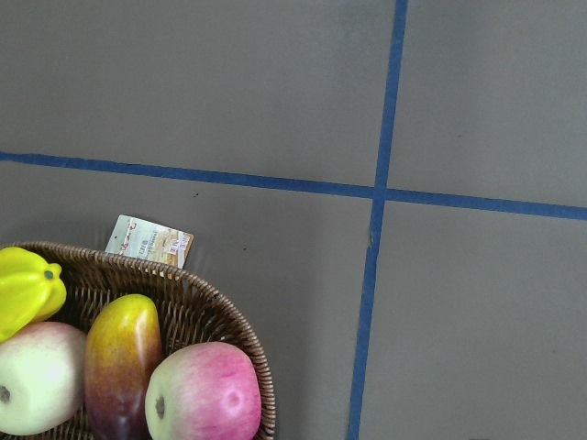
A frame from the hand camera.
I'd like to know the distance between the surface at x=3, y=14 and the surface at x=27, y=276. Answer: Approximately 10.6 inches.
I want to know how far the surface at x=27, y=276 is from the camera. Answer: Approximately 12.2 inches.
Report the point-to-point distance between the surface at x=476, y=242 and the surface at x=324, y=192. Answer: Approximately 5.2 inches.
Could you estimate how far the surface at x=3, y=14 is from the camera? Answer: Approximately 15.9 inches.
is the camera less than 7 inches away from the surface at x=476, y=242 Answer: No.
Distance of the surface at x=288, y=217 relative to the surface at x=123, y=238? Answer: Approximately 5.7 inches.
